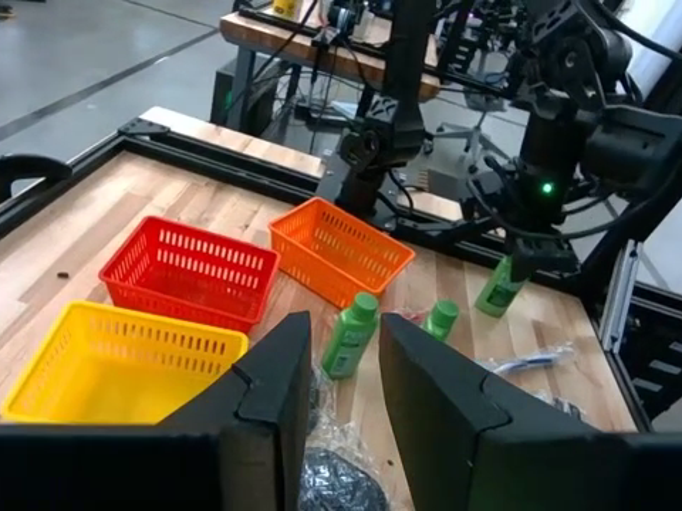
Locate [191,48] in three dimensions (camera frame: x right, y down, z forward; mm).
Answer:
(-1248, -1720, 3740)

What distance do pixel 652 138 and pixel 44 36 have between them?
395.4cm

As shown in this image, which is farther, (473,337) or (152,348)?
(473,337)

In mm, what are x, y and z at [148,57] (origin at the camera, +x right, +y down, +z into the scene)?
(-1444, -1487, 3342)

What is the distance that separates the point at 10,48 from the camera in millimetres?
2835

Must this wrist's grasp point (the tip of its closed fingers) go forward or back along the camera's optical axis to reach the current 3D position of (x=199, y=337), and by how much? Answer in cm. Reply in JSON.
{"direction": "forward", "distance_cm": 27.5}

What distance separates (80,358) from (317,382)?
21.1cm

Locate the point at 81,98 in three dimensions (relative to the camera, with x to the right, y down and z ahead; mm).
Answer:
(-1510, -916, 2561)

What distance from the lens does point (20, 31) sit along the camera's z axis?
122.54 inches

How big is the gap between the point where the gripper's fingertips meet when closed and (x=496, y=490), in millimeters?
57

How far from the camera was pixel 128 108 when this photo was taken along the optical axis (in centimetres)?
260.9

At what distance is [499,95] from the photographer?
1720mm

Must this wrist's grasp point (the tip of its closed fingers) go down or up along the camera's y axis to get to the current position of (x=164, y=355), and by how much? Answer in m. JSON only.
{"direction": "down", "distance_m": 0.068}

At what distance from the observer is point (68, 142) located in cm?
216.4

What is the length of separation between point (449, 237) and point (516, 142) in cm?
335.5

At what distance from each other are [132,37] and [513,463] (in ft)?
14.328

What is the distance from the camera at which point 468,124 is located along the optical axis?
378.8 centimetres

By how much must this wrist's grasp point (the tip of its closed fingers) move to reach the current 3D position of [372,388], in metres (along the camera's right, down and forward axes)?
(0.030, 0.111, 0.350)

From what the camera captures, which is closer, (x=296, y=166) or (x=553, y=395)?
(x=553, y=395)

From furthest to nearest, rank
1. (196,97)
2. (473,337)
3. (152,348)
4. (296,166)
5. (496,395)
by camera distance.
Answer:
(196,97) → (296,166) → (473,337) → (152,348) → (496,395)

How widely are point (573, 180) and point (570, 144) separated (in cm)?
4.8

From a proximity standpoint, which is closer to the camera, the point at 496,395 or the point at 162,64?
the point at 496,395

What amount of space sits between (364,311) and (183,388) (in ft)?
0.565

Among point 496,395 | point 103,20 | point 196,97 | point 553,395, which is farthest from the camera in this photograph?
point 103,20

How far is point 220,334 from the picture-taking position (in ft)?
1.260

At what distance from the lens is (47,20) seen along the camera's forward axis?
339.9 centimetres

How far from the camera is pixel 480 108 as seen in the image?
349.9 centimetres
